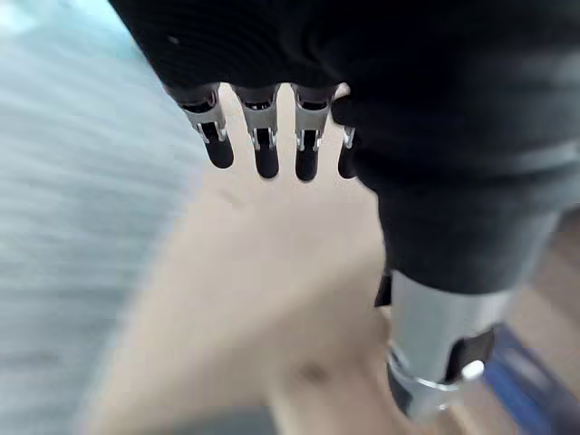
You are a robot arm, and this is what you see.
The spot at pixel column 304, row 281 and the spot at pixel column 323, row 83: which one is nearer to the camera? Reply in plain English. -> Looks like the spot at pixel column 323, row 83.
What's the camera depth reading for the spot at pixel column 285, row 256? Reply in plain English. -> Roughly 0.343 m.
Given the spot at pixel column 251, row 333 and the spot at pixel column 396, row 158, return the one closer to the camera. Reply in plain English. -> The spot at pixel column 396, row 158 is nearer the lens.
What's the range from the camera to the spot at pixel column 192, row 26? Reply in plain English. -> Close to 0.062 m.
what is distance of the spot at pixel column 463, row 275 to the camera
Reply in plain English. -> 0.060 m.
The spot at pixel column 251, row 333 is how far from the spot at pixel column 323, row 83? Reply in plain English. -> About 0.431 m, straight-line.
